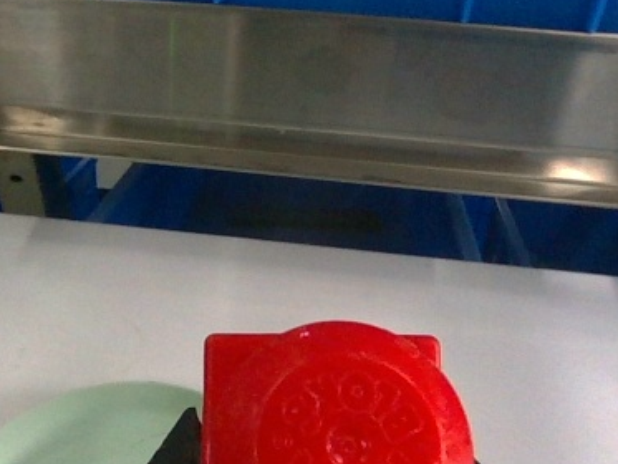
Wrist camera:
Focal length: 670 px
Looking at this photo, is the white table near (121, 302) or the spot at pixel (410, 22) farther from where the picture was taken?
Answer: The white table near (121, 302)
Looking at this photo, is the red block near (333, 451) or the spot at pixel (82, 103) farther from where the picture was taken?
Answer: The spot at pixel (82, 103)
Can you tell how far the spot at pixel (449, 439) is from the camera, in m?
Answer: ~0.072m
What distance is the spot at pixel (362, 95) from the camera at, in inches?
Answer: ~15.3in
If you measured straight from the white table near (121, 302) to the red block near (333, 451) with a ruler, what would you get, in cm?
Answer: ~38.3cm
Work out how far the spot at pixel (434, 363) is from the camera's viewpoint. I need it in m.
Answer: ~0.083m
